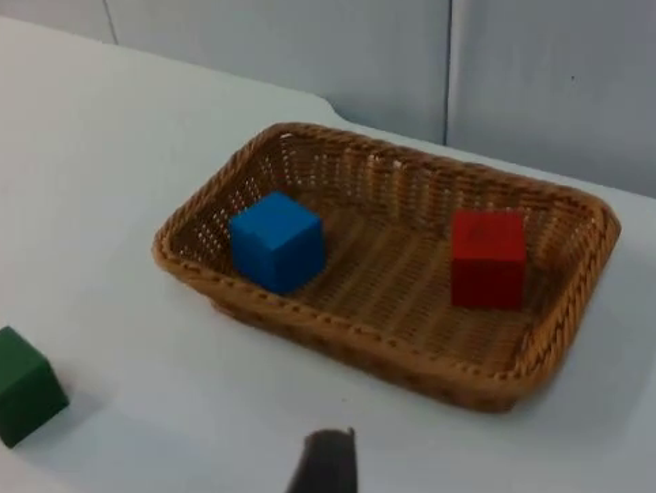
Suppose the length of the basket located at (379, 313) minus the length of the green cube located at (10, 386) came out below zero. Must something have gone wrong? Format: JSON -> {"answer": "yes"}
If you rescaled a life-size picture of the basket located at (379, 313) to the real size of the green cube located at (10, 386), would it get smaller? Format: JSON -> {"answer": "yes"}
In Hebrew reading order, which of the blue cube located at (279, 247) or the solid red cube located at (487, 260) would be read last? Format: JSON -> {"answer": "the blue cube"}
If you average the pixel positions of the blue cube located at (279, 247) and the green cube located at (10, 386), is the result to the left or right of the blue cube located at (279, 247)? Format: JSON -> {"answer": "left"}
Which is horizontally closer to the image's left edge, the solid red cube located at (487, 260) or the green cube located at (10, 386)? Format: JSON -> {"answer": "the green cube"}
